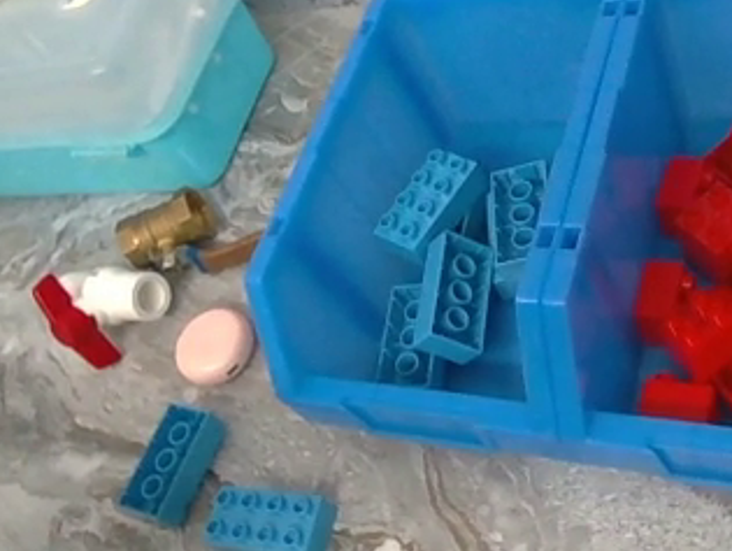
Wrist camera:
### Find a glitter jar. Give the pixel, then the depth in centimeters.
This image doesn't seem to have a glitter jar in it.

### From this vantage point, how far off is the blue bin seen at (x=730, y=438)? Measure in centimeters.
35.0 centimetres

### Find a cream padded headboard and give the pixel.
I can't tell, because I don't see any cream padded headboard.

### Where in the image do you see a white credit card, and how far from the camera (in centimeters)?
No white credit card in view, so I can't say.

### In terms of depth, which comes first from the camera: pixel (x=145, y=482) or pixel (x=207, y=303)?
Pixel (x=145, y=482)

